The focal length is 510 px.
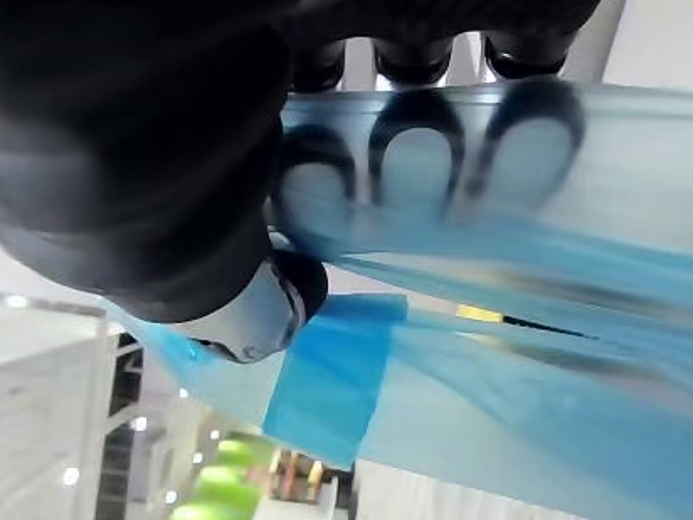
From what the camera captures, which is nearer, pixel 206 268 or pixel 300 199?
pixel 206 268

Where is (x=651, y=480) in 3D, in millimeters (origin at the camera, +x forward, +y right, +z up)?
(106, 64, -46)

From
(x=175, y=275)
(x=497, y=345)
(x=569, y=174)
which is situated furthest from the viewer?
(x=497, y=345)

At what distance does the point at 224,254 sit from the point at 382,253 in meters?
0.044

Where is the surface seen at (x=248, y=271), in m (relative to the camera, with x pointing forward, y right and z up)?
(0.073, -0.014, -0.002)

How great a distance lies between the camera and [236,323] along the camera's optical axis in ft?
0.282

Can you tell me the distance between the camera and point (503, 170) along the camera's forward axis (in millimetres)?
93

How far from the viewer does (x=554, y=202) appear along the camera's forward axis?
0.304 feet

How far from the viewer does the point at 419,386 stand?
0.114 metres

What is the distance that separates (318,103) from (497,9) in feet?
0.125

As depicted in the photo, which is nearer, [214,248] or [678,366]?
[214,248]

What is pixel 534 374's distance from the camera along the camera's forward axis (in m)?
0.110

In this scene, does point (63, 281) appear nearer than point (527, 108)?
Yes

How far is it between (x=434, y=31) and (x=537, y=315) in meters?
0.059

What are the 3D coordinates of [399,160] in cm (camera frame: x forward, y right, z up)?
(9.5, 1.0, 1.8)

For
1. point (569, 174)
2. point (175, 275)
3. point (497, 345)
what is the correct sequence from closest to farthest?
1. point (175, 275)
2. point (569, 174)
3. point (497, 345)

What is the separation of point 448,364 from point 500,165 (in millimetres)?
45

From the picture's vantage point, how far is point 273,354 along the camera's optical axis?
11.2cm

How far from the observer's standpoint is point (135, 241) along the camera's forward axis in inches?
2.17

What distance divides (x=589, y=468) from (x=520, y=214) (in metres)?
0.059

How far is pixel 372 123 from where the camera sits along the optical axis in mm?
98

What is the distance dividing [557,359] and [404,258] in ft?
0.134

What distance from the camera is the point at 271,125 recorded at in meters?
0.060
